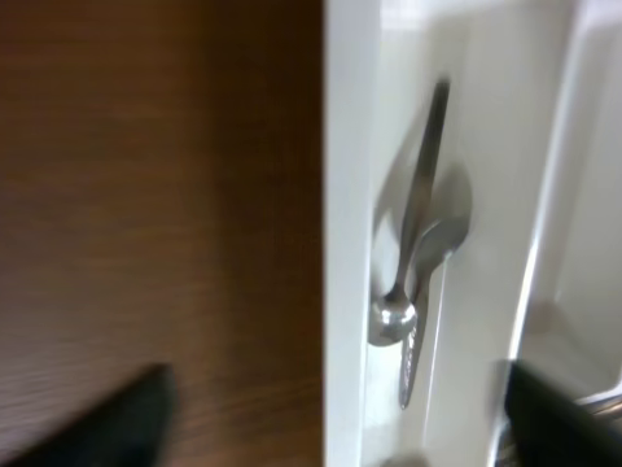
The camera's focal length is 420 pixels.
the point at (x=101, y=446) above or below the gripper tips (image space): below
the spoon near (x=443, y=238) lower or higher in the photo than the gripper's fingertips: higher
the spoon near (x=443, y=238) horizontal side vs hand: right
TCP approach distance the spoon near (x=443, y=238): 4.5 in
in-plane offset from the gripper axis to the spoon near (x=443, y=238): right 2.0 in; down 0.8 in
